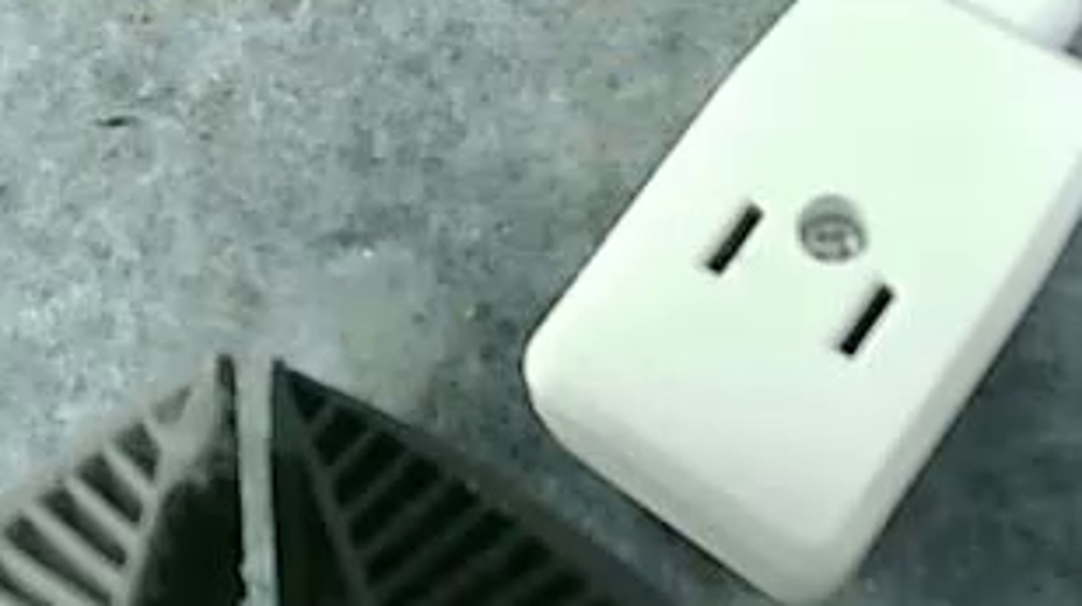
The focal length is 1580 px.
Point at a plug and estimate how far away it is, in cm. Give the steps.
Location: (765, 355)
Opposite edges: (692, 127), (999, 342)
Size in pixels = √((999 − 692)² + (342 − 127)²) = 375 px
Actual size ≈ 2.9 cm
Distance from the camera = focal length × actual size ÷ size in pixels = 1580 × 2.9 ÷ 375 = 12.2 cm
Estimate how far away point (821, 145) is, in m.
0.13
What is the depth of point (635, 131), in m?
0.15
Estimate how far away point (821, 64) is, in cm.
13.1
